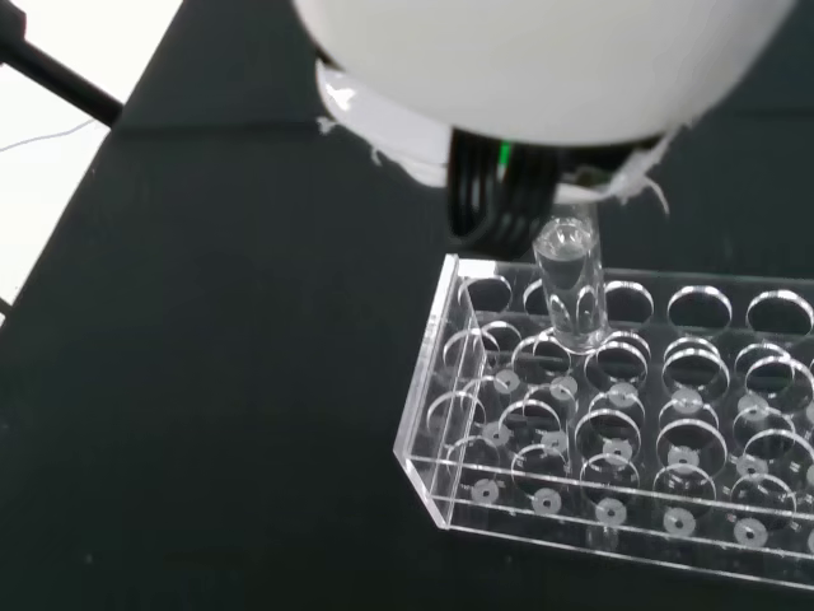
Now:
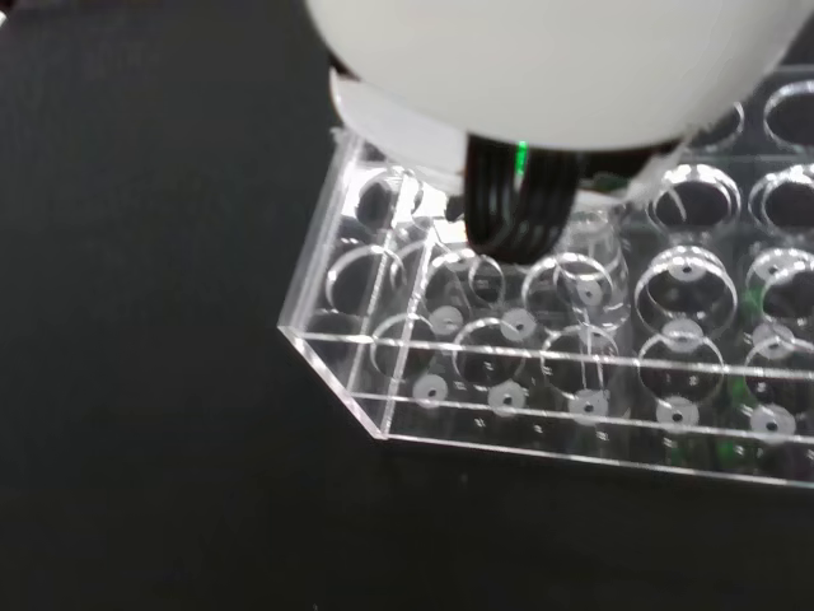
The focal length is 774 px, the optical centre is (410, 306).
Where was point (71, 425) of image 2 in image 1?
[188, 501]
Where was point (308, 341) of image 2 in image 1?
[411, 461]
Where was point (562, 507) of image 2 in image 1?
[589, 592]
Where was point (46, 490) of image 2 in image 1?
[168, 555]
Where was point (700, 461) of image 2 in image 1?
[694, 560]
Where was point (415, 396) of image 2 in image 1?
[474, 498]
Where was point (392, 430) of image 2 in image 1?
[453, 522]
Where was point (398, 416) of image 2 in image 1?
[458, 512]
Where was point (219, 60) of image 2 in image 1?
[306, 196]
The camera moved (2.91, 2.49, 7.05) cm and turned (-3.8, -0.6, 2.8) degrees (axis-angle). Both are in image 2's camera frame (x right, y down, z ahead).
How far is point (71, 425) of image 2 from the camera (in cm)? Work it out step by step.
Same point in image 1: (188, 501)
Lens distortion: small
Corrected for the turn = (188, 501) rotated by (3.8, 0.6, -2.8) degrees = (208, 457)
Shift in x = 208 - 71 = 137 px
Pixels from centre = 208 - 410 = -202 px
Depth = (focal length * move right - pixels from centre * move ahead) / shift = (774 * 2.91 - (-202) * 7.05) / 137 = (2252.34 - (-1424.1)) / 137 = 3676.44 / 137 = 26.8 cm
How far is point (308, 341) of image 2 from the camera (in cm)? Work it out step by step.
Same point in image 1: (411, 461)
Lens distortion: small
Corrected for the turn = (411, 461) rotated by (3.8, 0.6, -2.8) degrees = (425, 408)
Shift in x = 425 - 308 = 117 px
Pixels from centre = 425 - 410 = 15 px
Depth = (focal length * move right - pixels from centre * move ahead) / shift = (774 * 2.91 - 15 * 7.05) / 117 = (2252.34 - 105.75) / 117 = 2146.59 / 117 = 18.3 cm
